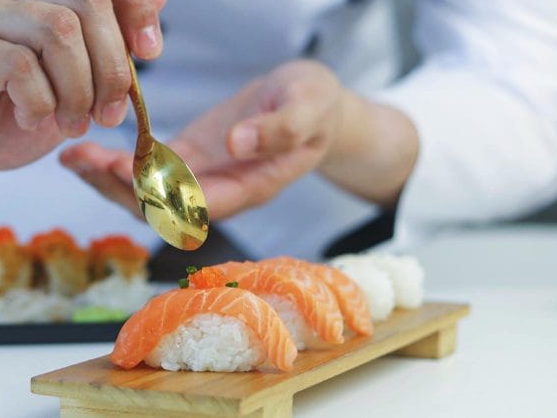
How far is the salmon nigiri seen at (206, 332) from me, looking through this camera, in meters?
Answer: about 0.654 meters
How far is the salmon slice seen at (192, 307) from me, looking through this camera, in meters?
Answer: about 0.662 meters
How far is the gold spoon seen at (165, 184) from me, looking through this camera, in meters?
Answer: about 0.736 meters
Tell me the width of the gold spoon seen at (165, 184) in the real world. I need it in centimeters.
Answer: about 2.6 centimeters
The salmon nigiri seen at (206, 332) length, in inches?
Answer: about 2.6 inches
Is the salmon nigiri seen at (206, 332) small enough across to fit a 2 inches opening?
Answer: yes
